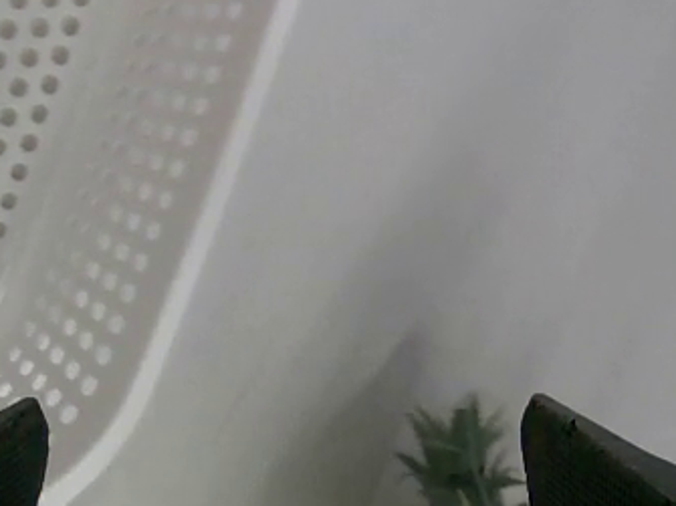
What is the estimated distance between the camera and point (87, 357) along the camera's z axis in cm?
26.9

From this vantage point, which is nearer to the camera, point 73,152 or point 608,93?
point 73,152

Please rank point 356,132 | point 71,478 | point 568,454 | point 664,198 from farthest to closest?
1. point 664,198
2. point 356,132
3. point 71,478
4. point 568,454

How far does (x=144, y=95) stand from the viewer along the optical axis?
29.9cm

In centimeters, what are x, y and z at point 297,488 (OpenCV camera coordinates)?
(-2.2, 12.7, 41.6)

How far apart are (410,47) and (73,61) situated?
17.9 cm

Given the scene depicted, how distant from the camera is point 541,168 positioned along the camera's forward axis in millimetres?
499

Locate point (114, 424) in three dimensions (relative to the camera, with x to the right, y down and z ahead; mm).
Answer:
(-73, 55, 249)

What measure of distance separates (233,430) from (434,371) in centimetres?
14.1

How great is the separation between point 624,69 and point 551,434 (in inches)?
17.93

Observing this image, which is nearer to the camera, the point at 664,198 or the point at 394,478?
the point at 394,478

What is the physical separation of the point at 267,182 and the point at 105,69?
0.09 meters

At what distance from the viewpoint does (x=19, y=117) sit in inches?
11.54

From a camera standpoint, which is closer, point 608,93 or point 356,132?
point 356,132

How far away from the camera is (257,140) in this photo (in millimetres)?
362

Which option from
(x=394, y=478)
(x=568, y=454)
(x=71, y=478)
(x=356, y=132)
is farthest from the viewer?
(x=394, y=478)

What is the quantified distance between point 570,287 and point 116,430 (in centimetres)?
37.5

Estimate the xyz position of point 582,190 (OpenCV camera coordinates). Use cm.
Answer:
(16.0, -4.1, 53.2)

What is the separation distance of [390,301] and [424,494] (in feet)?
0.44

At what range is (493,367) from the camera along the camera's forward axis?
0.50 metres

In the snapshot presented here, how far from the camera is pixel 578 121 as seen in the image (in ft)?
1.69

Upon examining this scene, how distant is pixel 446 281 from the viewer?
461mm

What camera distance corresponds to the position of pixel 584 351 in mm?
572
